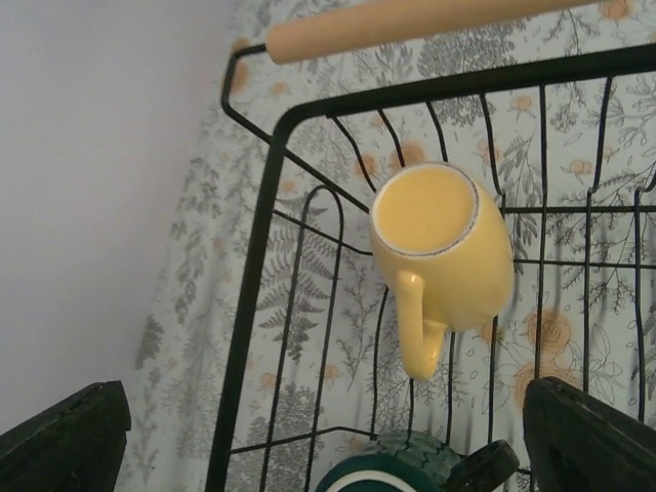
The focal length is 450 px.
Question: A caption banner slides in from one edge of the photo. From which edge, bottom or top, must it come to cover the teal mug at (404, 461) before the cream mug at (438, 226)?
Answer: Bottom.

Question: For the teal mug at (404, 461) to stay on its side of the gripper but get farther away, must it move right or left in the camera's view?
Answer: Right.

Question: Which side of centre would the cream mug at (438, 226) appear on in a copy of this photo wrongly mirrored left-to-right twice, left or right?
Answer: Right.

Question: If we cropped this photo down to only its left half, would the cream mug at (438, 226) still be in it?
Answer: No.

